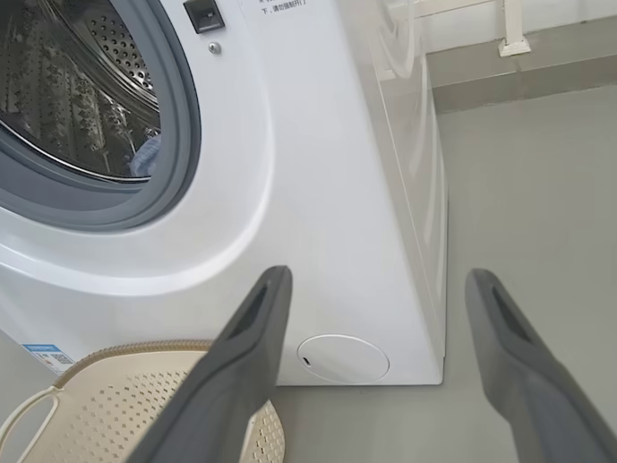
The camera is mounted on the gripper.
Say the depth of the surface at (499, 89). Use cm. 92cm
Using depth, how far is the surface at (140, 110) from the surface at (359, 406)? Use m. 0.52m
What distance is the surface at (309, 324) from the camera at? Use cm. 48cm
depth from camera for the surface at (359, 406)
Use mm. 554mm
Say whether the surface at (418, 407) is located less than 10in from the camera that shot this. nope
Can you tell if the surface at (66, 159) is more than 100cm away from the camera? nope
